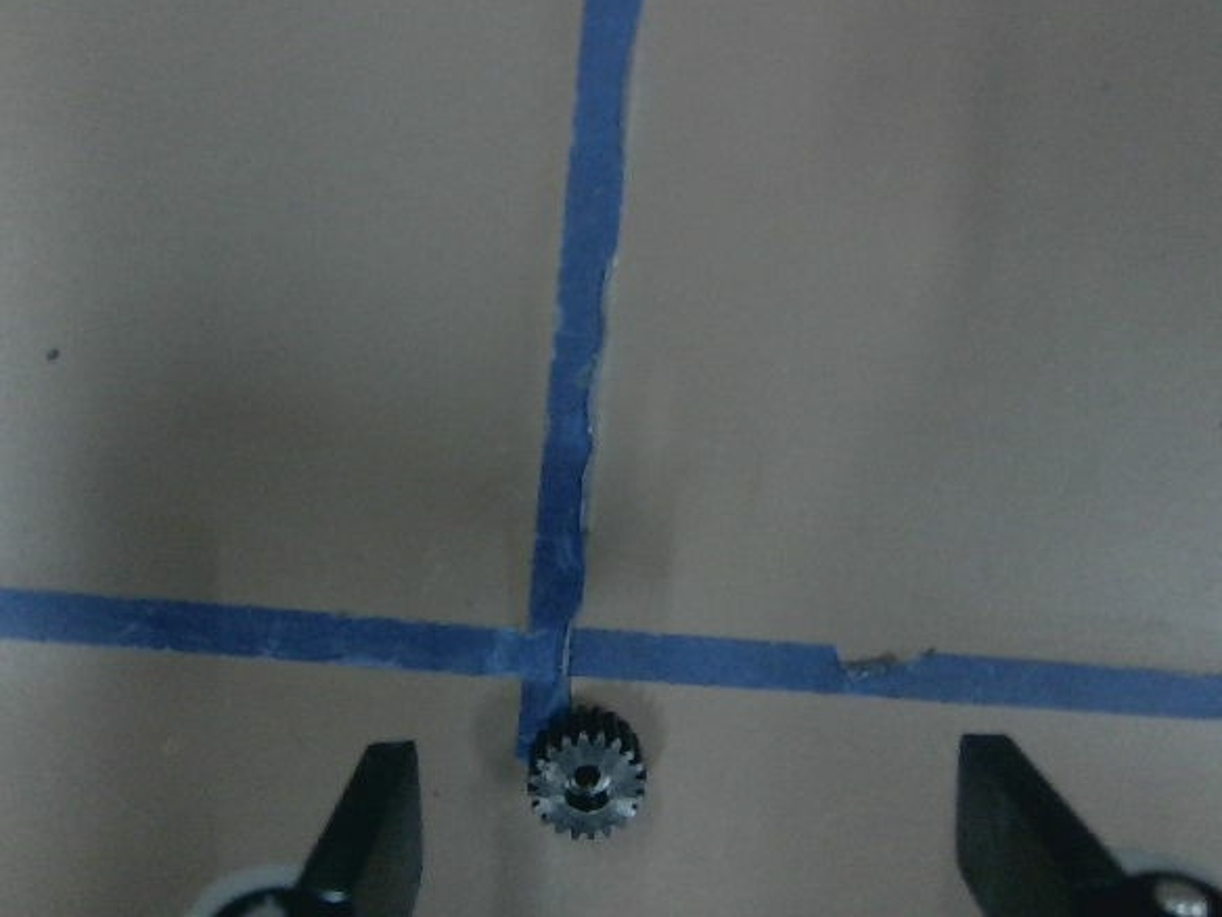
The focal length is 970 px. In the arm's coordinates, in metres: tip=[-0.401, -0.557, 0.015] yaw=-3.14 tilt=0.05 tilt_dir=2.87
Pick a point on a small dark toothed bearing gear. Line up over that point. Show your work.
Small dark toothed bearing gear: at (586, 765)
Where the gripper would land: (667, 698)
Gap right in the image: about -0.016 m
Gap up in the image: about -0.009 m
Image right, in the arm's axes = (cos(yaw), sin(yaw)) = (cos(-3.14), sin(-3.14)) = (-1.000, -0.002)
Image up, in the arm's axes = (-sin(yaw), cos(yaw)) = (0.002, -1.000)
Move = gap right * image right + gap up * image up = -0.016 * (-1.000, -0.002) + (-0.009) * (0.002, -1.000) = (0.016, 0.009) m
Goal = tip + move = (-0.401, -0.557) + (0.016, 0.009) = (-0.385, -0.548) m
Distance to move = sqrt(0.016^2 + 0.009^2) = 0.018 m
Lined up before the move (within 0.02 m)? 0.018 < 0.02, so yes
